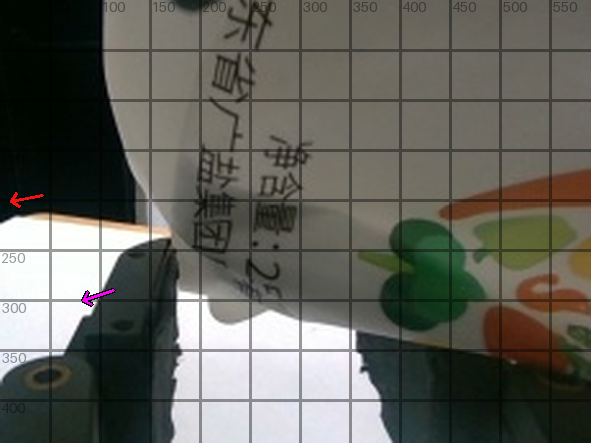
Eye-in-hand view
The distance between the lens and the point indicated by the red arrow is 1.32 m.
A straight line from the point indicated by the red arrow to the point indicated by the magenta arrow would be 1.08 m long.
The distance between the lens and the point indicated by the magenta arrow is 0.39 m.
